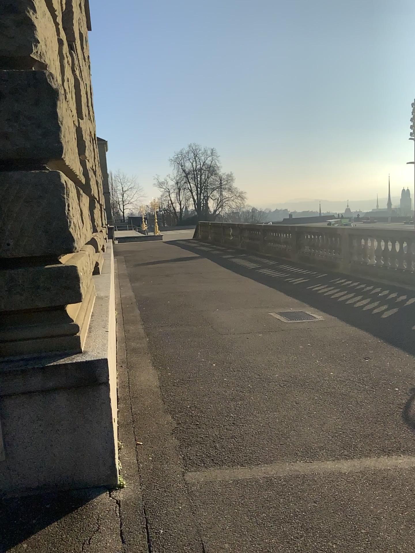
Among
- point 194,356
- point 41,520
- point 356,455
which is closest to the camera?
point 41,520

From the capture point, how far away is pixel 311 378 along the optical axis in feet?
13.0

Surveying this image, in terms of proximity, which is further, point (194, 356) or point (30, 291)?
point (194, 356)

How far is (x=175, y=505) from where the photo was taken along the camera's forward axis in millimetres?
2332

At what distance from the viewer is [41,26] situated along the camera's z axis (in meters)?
2.36

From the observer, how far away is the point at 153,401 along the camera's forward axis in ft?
12.0

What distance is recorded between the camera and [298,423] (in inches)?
127

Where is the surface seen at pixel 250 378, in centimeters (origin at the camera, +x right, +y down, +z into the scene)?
(39, 94, 401)

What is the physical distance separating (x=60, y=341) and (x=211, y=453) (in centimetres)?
117

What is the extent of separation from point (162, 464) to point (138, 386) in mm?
1274

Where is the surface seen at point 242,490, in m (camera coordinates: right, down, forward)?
(0.19, 1.19, 2.49)

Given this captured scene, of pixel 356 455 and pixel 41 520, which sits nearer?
pixel 41 520

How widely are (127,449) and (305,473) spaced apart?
1.18m

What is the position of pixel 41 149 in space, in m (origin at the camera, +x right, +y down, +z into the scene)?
(-0.86, -0.63, 2.38)

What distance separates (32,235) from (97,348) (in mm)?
733

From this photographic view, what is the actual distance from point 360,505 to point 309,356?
7.11ft

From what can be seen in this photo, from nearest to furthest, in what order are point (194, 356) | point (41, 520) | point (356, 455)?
point (41, 520) → point (356, 455) → point (194, 356)

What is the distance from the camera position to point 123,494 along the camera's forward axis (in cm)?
247

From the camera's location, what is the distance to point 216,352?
464cm

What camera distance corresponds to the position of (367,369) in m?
4.16

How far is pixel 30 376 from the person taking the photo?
2.38 metres

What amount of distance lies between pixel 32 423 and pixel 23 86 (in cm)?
174
